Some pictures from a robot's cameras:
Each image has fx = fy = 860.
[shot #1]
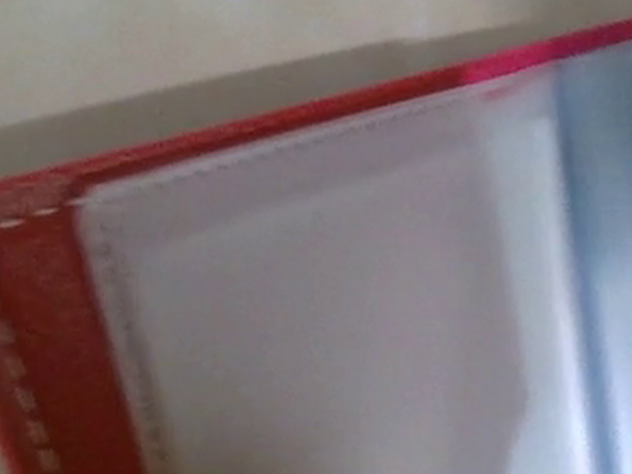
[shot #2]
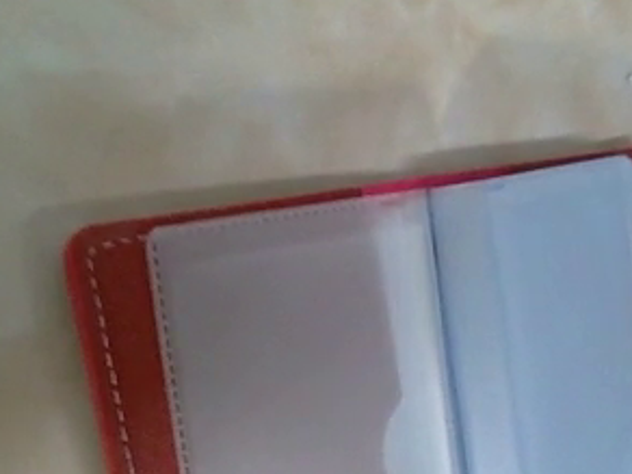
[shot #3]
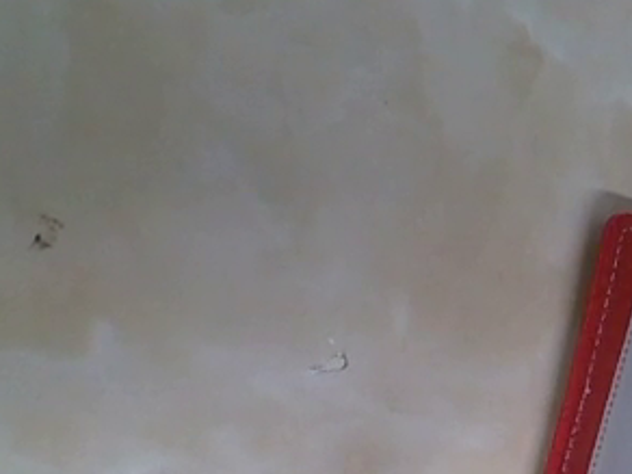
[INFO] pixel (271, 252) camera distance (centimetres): 15.0
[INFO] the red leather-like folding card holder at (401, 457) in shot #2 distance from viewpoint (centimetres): 16.0
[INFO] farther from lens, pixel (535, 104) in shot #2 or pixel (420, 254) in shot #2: pixel (535, 104) in shot #2
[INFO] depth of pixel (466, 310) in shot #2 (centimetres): 17.1
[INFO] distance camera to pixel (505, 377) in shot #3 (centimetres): 18.2
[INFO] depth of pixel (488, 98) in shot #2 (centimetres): 19.3
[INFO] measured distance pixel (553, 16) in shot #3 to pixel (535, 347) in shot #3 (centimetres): 6.9
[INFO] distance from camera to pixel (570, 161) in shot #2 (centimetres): 20.2
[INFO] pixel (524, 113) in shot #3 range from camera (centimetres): 17.6
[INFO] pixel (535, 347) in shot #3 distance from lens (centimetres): 18.5
